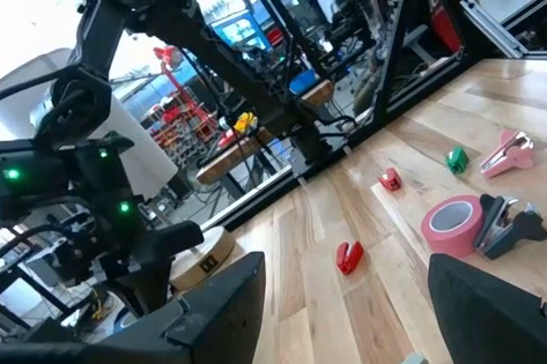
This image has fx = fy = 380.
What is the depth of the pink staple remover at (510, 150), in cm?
37.2
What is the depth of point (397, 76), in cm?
78.1
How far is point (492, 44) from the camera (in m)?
0.70
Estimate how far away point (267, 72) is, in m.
0.67
